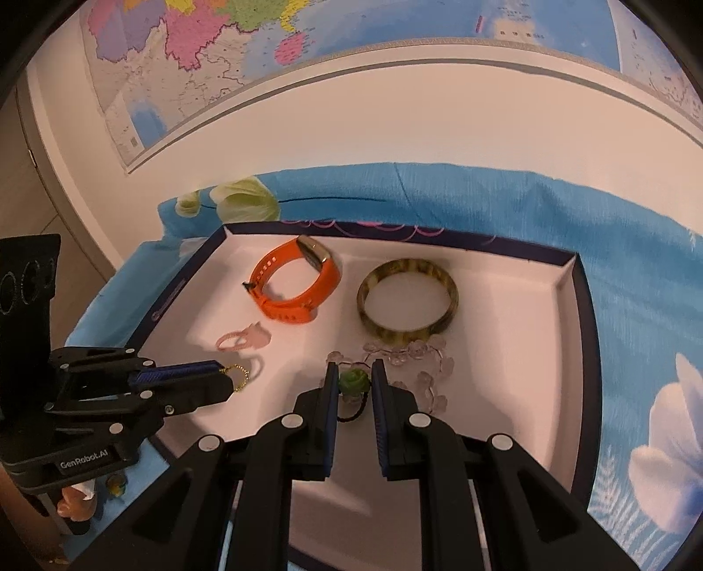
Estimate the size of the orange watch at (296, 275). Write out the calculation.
Physical span ≈ 6.1 cm
Endpoints: (266, 316), (320, 243)
Span in the image = √((320 − 266)² + (316 − 243)²) = 91 px
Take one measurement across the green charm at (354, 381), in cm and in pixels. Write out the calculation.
Physical span ≈ 1.4 cm
Endpoints: (354, 368), (354, 396)
Span in the image = 396 − 368 = 28 px
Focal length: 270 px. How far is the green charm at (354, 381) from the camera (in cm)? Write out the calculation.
Depth = focal length × physical span / span in the image = 270 × 1.4 / 28 = 13.5 cm
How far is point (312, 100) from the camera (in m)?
0.195
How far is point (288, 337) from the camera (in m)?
0.167
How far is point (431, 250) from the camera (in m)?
0.168
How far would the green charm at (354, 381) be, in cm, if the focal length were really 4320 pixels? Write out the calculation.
Depth = focal length × physical span / span in the image = 4320 × 1.4 / 28 = 216.0 cm
